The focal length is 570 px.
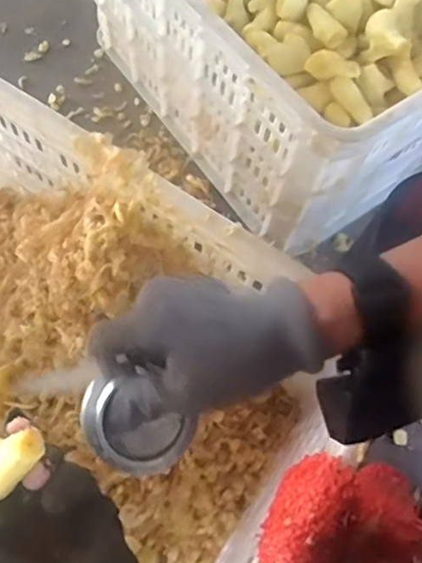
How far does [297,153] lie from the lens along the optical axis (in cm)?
58.9

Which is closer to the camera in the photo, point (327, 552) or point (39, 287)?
point (327, 552)

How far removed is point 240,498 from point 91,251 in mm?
330

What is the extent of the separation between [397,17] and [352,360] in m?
0.547

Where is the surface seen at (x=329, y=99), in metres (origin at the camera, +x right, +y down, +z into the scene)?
(0.141, -0.220, 0.678)

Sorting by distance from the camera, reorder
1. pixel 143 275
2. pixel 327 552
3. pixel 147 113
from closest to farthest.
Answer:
pixel 327 552 < pixel 143 275 < pixel 147 113

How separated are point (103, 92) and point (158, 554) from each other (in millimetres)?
653

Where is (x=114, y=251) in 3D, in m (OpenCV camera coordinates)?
(-0.089, -0.028, 0.513)

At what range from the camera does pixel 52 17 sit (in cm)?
92.8

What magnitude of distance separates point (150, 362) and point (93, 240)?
252 millimetres

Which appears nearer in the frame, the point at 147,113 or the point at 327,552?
the point at 327,552

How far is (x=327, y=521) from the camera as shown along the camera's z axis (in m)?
0.399

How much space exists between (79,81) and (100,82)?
0.117ft

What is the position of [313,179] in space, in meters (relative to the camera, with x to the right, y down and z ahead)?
(0.109, -0.110, 0.610)

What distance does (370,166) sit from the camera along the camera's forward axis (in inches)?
28.17

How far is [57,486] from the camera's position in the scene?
26.1 cm

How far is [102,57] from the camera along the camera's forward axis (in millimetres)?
891

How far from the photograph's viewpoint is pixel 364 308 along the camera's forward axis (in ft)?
0.970

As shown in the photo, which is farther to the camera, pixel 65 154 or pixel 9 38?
pixel 9 38

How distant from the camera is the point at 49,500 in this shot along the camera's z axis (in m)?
0.256

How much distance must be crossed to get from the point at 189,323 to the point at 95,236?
0.263 m

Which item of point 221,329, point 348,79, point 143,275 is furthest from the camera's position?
point 348,79

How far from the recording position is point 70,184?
59.3 cm
